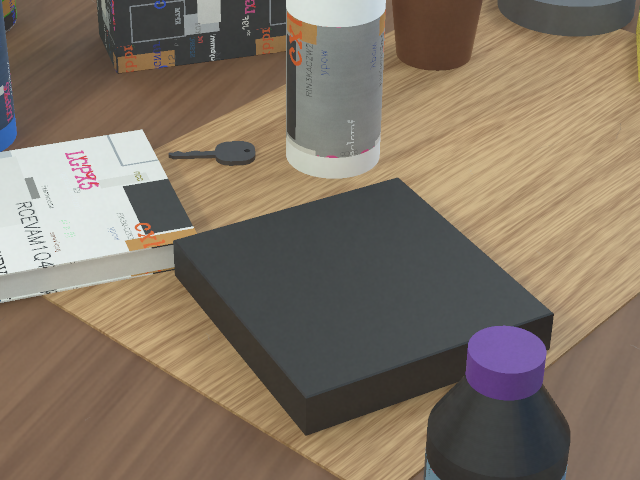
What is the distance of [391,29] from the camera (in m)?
1.103

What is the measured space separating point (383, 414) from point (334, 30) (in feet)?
0.815

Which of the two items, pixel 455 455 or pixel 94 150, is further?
pixel 94 150

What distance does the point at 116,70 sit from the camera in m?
1.036

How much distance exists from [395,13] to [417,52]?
0.103ft

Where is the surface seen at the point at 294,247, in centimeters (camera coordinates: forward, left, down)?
(80.8, 1.4, 0.4)

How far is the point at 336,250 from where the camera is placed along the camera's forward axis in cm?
80.6

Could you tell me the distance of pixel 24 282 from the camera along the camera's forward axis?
2.639 ft

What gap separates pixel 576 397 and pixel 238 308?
17.8 cm

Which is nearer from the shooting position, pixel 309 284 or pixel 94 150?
pixel 309 284

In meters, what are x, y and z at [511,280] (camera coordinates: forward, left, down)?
(0.785, -0.102, 0.022)

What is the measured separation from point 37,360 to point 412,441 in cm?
20.1

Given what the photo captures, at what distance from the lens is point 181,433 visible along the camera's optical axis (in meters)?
0.719

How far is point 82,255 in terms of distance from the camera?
0.811m

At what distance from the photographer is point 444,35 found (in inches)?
40.35

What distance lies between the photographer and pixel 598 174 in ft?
3.039

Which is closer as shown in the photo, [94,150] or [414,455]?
[414,455]

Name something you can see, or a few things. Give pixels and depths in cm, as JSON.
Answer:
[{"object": "key", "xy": [223, 153], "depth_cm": 93.6}, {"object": "box", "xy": [352, 300], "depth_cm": 76.8}]
